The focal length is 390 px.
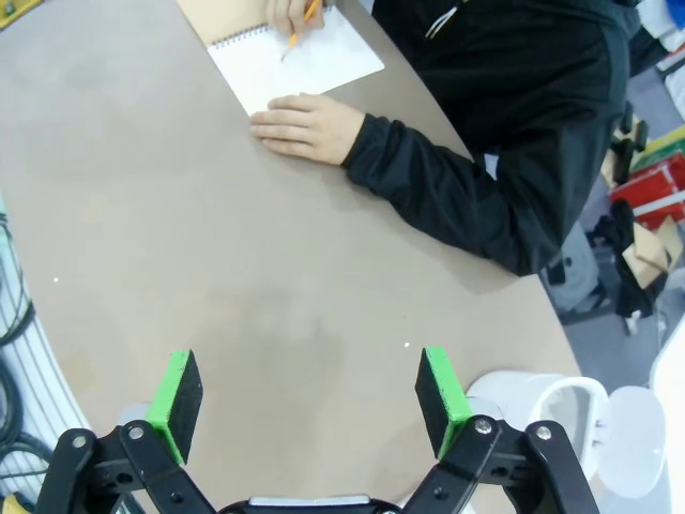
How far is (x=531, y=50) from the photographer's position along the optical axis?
0.371 m

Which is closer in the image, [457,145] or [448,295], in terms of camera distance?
[448,295]

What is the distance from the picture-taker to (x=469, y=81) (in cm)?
45.7

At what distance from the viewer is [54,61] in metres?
0.401

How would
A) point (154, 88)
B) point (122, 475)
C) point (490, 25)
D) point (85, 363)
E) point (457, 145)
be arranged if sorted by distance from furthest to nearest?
1. point (457, 145)
2. point (154, 88)
3. point (490, 25)
4. point (85, 363)
5. point (122, 475)

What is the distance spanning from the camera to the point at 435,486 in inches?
2.99

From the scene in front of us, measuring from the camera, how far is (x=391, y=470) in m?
0.418

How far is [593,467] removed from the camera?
33.3 cm

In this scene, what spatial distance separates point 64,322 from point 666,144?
277.6cm

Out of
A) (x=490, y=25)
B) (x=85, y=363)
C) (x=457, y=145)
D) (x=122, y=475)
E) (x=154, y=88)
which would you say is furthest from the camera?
(x=457, y=145)

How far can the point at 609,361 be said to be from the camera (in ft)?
5.216

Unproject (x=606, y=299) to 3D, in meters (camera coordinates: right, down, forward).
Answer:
(1.027, 0.128, 1.282)

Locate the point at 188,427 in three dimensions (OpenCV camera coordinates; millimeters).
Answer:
(-49, 52, 111)

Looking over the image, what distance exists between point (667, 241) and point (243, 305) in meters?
1.907

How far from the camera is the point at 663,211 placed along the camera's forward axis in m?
1.439

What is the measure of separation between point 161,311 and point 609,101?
54.5 cm

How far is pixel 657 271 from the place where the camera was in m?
1.099

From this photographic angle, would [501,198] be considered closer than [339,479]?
No

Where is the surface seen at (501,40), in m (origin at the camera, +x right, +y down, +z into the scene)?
(0.193, -0.276, 0.394)

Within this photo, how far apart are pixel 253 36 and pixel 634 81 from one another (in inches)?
116.72

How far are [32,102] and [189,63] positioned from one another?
243mm

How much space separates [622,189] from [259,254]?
202.9 cm
